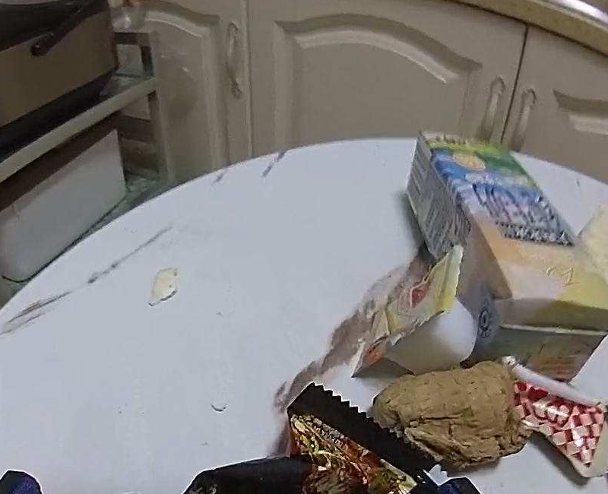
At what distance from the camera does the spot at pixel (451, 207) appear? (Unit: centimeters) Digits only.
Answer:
18.9
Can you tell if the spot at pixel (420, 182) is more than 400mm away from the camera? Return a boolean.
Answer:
False
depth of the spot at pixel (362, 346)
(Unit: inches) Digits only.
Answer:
6.9
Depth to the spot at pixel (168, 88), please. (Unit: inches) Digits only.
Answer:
34.9
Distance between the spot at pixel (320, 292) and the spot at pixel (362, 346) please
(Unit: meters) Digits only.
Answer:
0.031
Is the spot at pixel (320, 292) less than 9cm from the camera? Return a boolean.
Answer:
False
